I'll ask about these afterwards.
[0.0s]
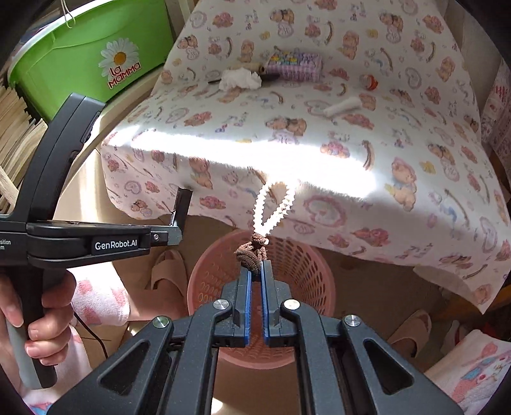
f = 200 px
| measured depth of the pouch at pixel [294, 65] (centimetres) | 19.6 |
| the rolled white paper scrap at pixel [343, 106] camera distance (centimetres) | 16.2 |
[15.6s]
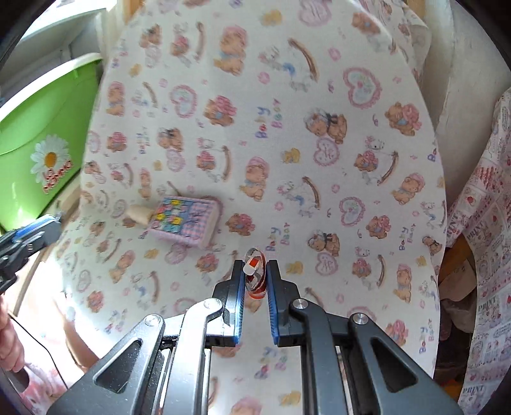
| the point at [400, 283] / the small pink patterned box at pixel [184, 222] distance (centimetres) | 25.2 |
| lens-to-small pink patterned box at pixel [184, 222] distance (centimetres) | 20.3 |
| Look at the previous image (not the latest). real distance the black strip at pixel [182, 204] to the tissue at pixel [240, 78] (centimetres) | 17.4 |
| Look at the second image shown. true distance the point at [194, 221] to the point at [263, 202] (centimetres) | 7.7 |
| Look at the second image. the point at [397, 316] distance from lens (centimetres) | 14.2 |
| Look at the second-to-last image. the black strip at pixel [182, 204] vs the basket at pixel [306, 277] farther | basket |
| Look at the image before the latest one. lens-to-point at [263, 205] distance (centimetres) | 16.4 |
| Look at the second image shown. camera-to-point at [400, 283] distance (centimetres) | 16.6 |
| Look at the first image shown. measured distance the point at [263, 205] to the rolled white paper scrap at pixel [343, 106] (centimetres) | 13.0 |
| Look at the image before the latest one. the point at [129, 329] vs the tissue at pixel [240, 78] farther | point at [129, 329] |
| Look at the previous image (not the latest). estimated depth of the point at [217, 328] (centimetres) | 7.1 |
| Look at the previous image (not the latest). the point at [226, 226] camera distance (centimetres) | 60.3 |
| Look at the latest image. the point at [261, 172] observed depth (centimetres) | 19.7 |
